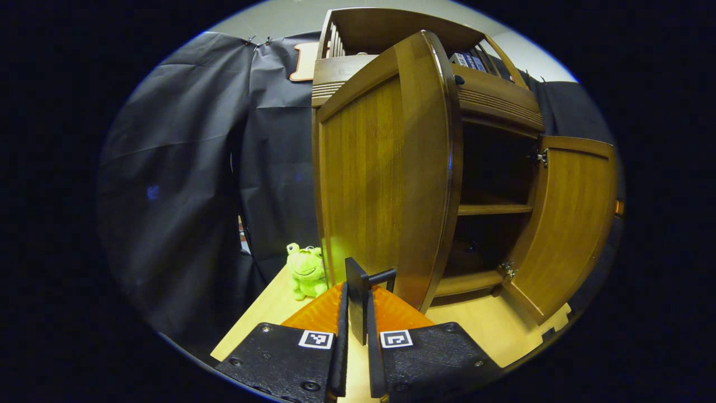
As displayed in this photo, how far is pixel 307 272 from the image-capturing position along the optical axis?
1.280ft

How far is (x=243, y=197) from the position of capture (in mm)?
573

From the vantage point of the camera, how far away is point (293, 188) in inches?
27.15

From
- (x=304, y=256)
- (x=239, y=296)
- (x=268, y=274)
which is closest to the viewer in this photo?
(x=304, y=256)

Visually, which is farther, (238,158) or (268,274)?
(268,274)

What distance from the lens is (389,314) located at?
81 millimetres

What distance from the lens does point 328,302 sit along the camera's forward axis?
9.5 centimetres

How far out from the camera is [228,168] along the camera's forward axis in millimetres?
506

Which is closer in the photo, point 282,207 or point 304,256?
point 304,256

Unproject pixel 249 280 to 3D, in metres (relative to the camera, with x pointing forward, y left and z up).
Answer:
(0.600, 0.461, -0.373)

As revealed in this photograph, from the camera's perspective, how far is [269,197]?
641mm

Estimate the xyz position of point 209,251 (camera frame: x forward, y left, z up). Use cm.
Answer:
(44.7, 52.0, -19.0)

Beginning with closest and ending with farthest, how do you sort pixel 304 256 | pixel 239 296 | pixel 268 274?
pixel 304 256 → pixel 239 296 → pixel 268 274

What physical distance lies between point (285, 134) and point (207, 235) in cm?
52.4

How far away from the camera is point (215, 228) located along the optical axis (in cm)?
48.1

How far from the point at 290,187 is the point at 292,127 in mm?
279

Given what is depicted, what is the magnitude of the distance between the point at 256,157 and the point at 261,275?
0.572 m

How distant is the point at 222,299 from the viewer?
0.450 m

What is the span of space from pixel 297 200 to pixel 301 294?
428mm

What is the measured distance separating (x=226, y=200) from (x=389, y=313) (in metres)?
0.664

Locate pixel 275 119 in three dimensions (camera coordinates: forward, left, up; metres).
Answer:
(0.582, 0.324, 0.375)

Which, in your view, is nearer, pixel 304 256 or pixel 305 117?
pixel 304 256

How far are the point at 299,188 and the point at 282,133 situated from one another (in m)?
0.266
